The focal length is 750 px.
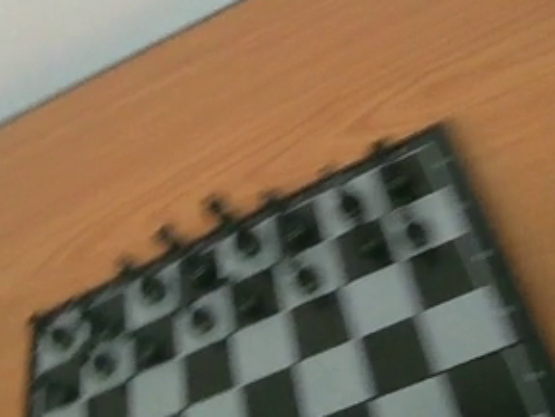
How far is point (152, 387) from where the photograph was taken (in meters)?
0.39

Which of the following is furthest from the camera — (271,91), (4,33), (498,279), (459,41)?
(4,33)

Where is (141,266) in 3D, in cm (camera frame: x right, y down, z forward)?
(-8.3, 3.5, 45.6)

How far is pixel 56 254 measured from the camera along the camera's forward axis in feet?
1.72

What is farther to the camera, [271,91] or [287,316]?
[271,91]

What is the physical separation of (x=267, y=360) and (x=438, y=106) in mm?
178

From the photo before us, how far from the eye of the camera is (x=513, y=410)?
29.5 centimetres

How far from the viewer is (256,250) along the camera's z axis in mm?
410

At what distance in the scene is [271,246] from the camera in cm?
40.8

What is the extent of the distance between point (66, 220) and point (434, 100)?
275 mm

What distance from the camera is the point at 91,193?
1.795 feet

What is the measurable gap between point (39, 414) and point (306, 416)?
16.9 centimetres

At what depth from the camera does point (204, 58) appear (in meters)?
0.58

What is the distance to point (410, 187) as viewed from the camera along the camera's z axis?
0.39 m

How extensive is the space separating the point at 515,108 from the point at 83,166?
32.3 centimetres

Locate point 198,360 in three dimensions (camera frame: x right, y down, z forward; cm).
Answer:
(-4.1, 7.8, 38.6)

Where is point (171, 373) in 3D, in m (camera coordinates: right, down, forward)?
(-0.055, 0.086, 0.389)

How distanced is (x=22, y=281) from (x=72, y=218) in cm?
5.7

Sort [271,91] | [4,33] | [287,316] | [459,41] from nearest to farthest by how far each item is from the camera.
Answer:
[287,316] < [459,41] < [271,91] < [4,33]

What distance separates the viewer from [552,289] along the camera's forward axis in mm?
336

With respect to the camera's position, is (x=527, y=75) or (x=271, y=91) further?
(x=271, y=91)

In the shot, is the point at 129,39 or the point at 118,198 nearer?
the point at 118,198

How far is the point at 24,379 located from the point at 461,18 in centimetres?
35.3
